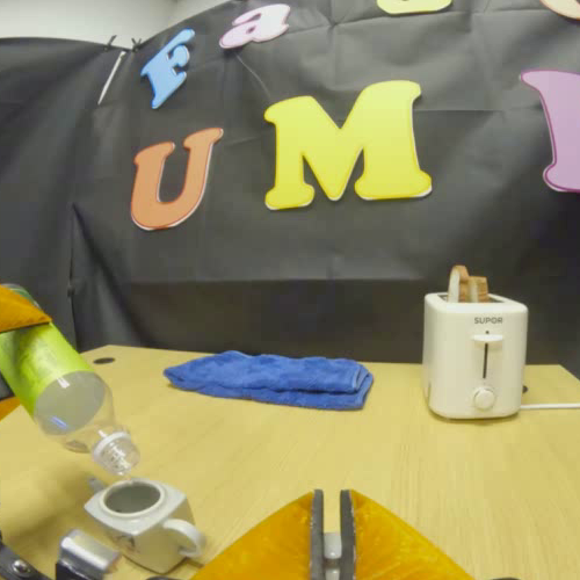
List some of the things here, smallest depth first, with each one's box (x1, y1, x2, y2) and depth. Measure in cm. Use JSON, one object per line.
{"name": "white mug", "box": [85, 478, 205, 574], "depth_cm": 17.3}
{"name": "white toaster", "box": [422, 292, 528, 419], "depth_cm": 42.4}
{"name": "blue towel", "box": [165, 351, 372, 409], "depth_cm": 54.8}
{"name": "yellow letter", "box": [264, 80, 432, 210], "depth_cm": 62.7}
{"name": "orange letter", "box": [131, 128, 224, 231], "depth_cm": 85.6}

